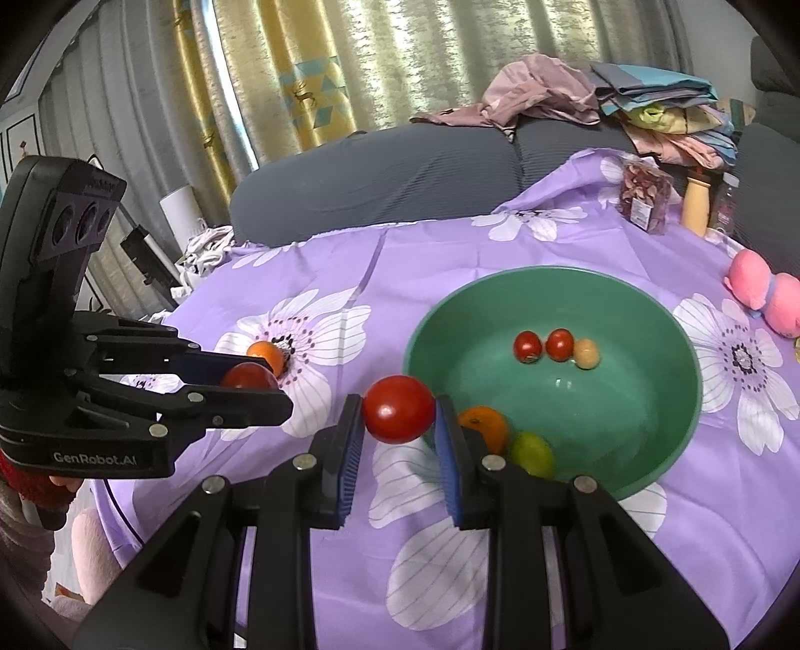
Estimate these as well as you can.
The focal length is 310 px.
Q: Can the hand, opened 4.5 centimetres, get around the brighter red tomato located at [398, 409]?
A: yes
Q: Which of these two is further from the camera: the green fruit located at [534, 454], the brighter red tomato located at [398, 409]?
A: the green fruit
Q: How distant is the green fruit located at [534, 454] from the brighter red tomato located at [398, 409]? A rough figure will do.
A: 0.11 metres
